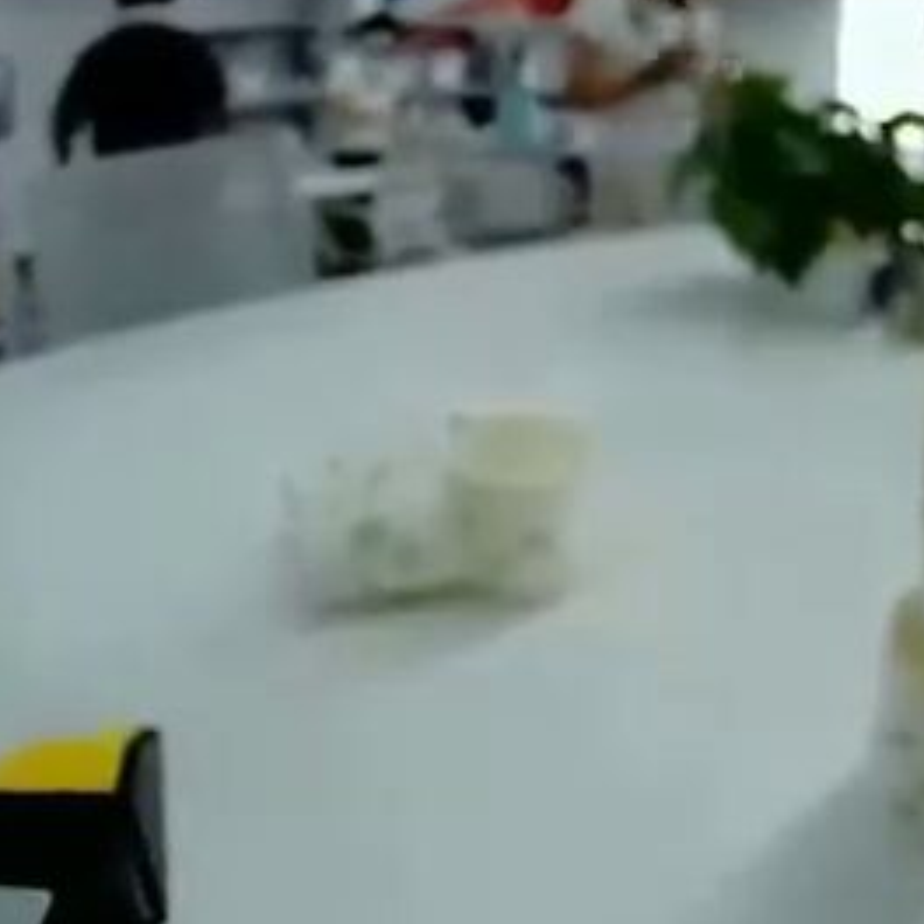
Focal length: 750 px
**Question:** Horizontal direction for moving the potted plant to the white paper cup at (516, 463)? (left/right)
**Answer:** left

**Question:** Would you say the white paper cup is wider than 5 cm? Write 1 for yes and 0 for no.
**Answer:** 1

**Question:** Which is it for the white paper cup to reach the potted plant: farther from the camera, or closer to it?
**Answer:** farther

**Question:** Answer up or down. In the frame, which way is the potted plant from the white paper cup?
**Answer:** up

